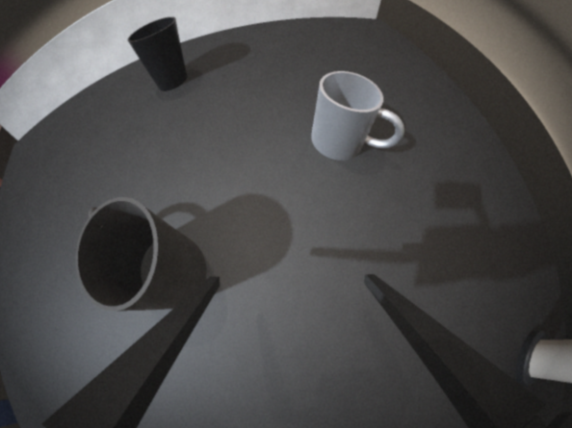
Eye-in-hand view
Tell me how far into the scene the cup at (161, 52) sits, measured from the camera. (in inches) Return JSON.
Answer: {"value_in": 9.2}
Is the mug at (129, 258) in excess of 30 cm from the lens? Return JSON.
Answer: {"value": false}
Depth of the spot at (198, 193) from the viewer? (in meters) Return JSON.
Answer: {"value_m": 0.243}
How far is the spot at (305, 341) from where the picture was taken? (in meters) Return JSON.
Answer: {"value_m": 0.192}
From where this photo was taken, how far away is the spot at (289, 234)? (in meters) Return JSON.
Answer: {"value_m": 0.229}
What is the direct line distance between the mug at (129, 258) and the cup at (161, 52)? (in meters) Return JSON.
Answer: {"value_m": 0.282}
